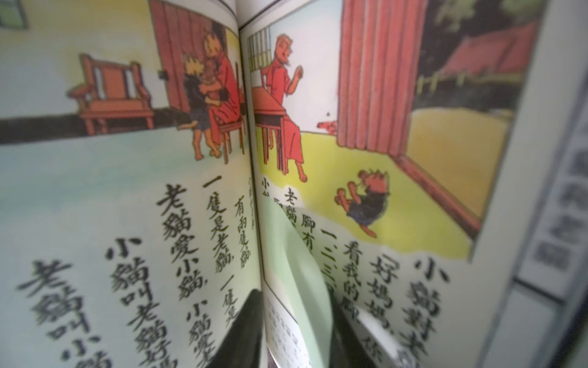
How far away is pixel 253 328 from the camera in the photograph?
0.074 metres

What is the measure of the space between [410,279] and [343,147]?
4.2cm

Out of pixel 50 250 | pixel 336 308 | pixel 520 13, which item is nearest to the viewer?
pixel 520 13

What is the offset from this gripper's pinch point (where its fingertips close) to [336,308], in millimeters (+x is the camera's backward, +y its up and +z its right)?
(16, 5, 18)

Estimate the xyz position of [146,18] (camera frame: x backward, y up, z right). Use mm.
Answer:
(-63, 46, -44)

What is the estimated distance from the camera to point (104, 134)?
0.060 metres

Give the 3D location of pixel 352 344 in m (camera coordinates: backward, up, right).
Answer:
(-0.063, -0.047, 0.019)

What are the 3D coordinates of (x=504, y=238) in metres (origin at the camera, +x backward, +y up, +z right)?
(-0.043, -0.011, 0.045)

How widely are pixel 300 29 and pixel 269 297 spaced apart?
0.474 feet

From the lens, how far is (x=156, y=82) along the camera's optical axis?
6.7 cm

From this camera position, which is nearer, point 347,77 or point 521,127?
point 521,127

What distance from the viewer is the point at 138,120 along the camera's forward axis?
0.065 metres

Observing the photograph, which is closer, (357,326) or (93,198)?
(93,198)

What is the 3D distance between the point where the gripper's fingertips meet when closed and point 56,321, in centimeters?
7.8

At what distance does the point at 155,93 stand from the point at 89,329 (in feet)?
0.241

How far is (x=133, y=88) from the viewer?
0.208 feet

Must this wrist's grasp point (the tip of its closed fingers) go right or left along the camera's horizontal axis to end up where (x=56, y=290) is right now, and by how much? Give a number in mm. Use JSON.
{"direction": "left", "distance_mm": 67}

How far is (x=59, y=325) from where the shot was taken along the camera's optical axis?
0.201ft

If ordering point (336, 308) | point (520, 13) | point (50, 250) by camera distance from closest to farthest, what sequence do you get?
1. point (520, 13)
2. point (50, 250)
3. point (336, 308)

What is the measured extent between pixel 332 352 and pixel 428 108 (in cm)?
7.3

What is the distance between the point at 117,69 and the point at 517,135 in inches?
3.90

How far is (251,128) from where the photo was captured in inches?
4.16

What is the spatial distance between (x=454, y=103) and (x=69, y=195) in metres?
0.101

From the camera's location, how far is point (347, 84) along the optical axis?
0.062 meters

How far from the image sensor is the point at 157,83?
6.8cm

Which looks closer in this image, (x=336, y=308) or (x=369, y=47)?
(x=369, y=47)
